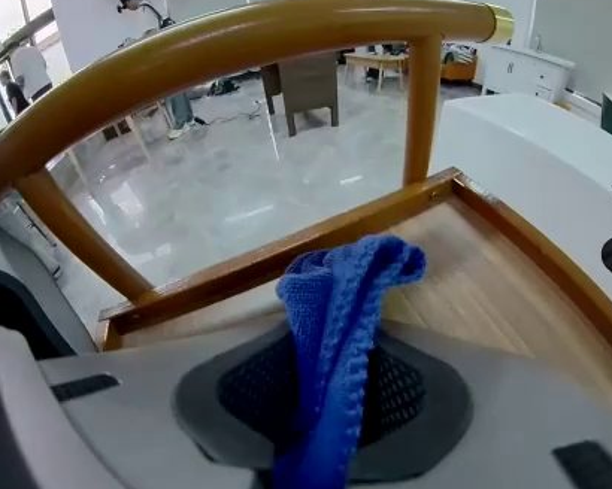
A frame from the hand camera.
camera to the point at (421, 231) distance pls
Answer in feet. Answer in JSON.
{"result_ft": 0.5}
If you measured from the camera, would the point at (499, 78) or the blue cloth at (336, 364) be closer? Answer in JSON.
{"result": "blue cloth at (336, 364)"}
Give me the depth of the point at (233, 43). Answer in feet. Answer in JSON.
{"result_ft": 0.2}
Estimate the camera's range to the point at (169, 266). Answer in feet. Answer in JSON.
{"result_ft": 3.4}
